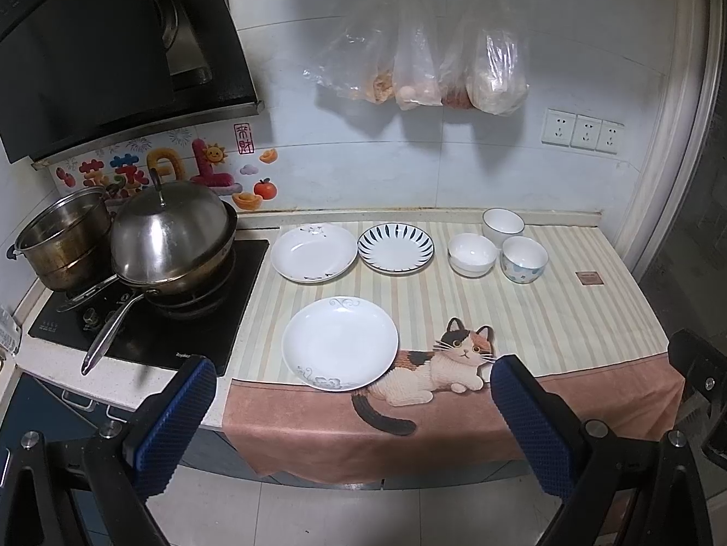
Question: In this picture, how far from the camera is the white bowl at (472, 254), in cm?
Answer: approx. 73.8 centimeters

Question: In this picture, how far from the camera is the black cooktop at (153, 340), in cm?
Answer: approx. 61.6 centimeters

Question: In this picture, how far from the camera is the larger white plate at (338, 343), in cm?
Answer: approx. 61.3 centimeters

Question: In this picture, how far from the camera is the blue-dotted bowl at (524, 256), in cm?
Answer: approx. 69.2 centimeters

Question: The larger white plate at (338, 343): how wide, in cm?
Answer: approx. 21.3 centimeters

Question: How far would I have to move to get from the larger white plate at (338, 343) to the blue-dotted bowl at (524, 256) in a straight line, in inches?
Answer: approx. 17.8 inches

